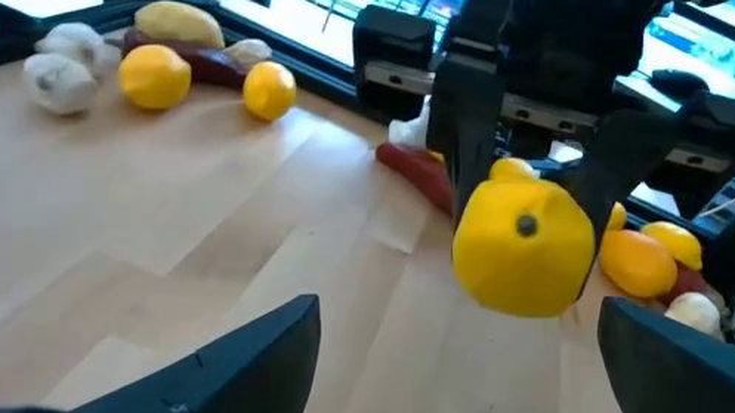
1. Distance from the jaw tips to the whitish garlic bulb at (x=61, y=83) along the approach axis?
28.4 cm.
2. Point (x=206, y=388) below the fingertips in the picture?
Yes.
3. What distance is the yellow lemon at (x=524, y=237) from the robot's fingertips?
4.8 cm.
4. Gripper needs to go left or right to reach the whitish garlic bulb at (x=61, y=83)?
Left.
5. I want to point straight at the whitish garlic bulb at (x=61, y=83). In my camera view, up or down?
Up.
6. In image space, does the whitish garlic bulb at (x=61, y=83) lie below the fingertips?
No.
